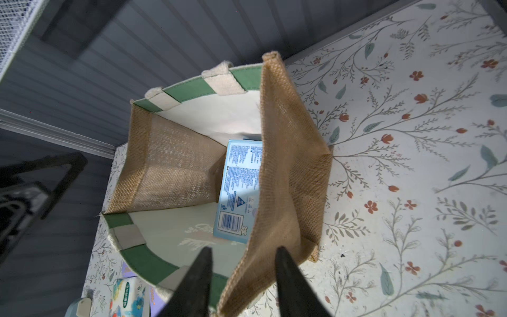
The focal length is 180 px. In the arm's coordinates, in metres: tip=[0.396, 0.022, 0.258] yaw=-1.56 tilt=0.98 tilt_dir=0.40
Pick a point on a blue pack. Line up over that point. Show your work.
Blue pack: at (238, 200)
Going straight down, the gripper lands at: (248, 256)
Offset right in the picture: about -0.081 m
Offset up in the picture: about 0.054 m
Picture right, in the arm's axes = (cos(yaw), sin(yaw)) = (cos(-1.56), sin(-1.56)) = (0.011, -1.000)
Picture up, in the arm's axes = (-sin(yaw), cos(yaw)) = (1.000, 0.011)
Move = offset right * picture right + offset up * picture up = -0.081 * (0.011, -1.000) + 0.054 * (1.000, 0.011) = (0.053, 0.082) m
Target = tip + move = (0.396, 0.022) + (0.053, 0.082) = (0.449, 0.104) m
Length of the move = sqrt(0.053^2 + 0.082^2) = 0.098 m
Lined up before moving (within 0.02 m)? 0.098 >= 0.02, so no
